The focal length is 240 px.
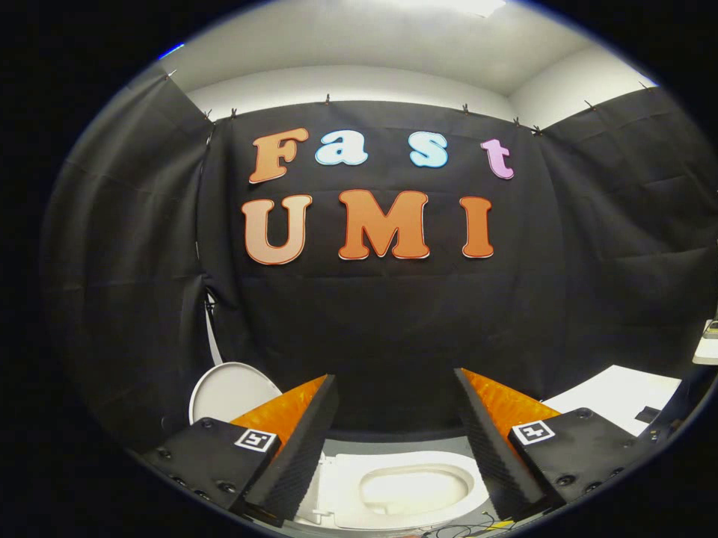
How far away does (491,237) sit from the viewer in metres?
1.065

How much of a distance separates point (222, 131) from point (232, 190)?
45.3 centimetres

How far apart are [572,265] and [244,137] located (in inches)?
78.17

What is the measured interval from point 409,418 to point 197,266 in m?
1.470

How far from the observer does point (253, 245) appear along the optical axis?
1.055 meters

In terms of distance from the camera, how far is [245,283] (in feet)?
3.575

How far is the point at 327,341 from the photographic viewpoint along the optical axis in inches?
42.91

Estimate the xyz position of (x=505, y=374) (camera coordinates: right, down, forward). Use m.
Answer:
(0.796, 0.677, 1.060)

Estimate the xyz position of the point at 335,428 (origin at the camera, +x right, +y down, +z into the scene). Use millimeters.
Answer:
(-185, 1089, 1174)

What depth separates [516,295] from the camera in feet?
3.474

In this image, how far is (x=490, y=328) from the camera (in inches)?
41.66

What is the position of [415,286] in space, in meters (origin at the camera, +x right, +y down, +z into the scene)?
(0.248, 0.089, 1.057)

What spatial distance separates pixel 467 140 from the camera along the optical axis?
1076 mm

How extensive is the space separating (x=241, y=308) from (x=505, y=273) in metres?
1.339

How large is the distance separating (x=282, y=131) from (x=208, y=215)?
604 millimetres

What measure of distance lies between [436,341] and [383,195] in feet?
2.657

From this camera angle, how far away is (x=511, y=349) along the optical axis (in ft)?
3.461

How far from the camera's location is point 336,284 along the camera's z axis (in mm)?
1064
